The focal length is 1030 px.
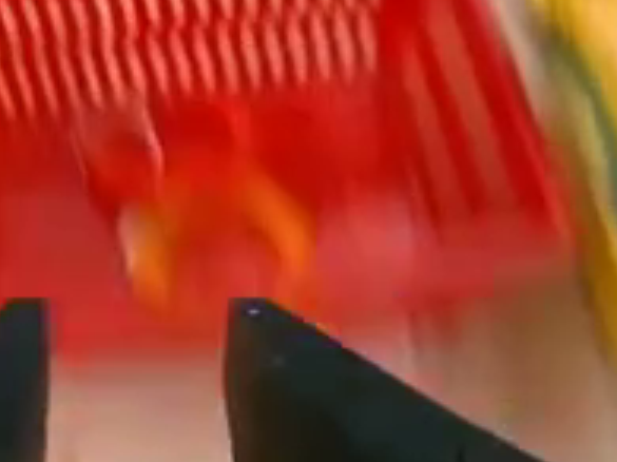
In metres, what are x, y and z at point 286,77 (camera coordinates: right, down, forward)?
(-0.008, -0.047, 0.324)

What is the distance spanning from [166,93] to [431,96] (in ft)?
0.254

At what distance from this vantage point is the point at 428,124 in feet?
1.002

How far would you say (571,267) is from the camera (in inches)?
11.77

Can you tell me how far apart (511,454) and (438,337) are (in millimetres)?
212

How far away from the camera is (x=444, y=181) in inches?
11.63

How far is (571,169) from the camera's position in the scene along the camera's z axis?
256 mm

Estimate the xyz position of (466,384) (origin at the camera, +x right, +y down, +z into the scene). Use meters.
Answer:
(0.037, 0.038, 0.281)

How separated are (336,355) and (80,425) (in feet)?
0.620

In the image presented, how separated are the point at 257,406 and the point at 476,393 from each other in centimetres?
19.2

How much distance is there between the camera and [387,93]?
324mm

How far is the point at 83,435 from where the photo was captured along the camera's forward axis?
0.871ft

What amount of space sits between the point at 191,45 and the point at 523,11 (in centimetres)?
10.9

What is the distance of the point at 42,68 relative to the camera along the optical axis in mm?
302

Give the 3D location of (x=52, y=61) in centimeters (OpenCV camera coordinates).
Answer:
(-7.6, -5.1, 30.1)

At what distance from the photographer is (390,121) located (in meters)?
0.320

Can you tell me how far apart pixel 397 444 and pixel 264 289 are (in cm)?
16.9

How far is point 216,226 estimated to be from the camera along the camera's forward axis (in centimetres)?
29.4
